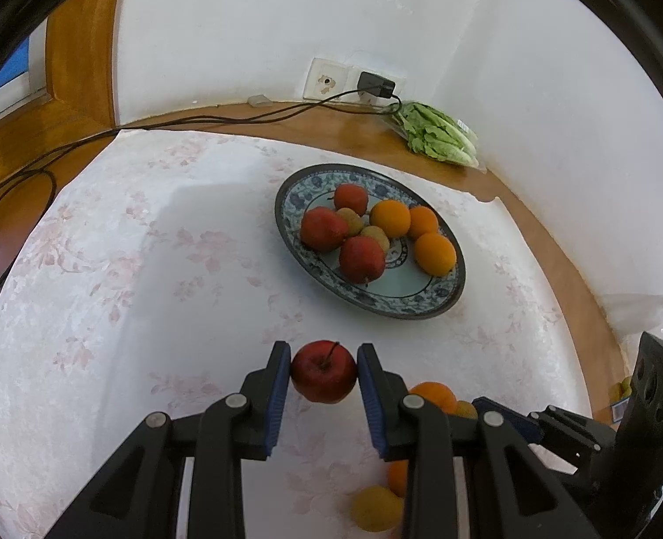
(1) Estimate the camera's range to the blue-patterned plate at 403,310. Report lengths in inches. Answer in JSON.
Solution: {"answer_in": 7.2}
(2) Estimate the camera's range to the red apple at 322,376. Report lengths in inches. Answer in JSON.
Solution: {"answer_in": 4.2}
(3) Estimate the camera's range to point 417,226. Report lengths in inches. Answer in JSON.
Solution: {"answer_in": 9.1}
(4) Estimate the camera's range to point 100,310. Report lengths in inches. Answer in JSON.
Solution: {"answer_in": 4.7}
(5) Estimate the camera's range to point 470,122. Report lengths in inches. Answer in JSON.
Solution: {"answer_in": 22.5}
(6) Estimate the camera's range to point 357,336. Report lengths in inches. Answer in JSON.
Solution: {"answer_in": 6.8}
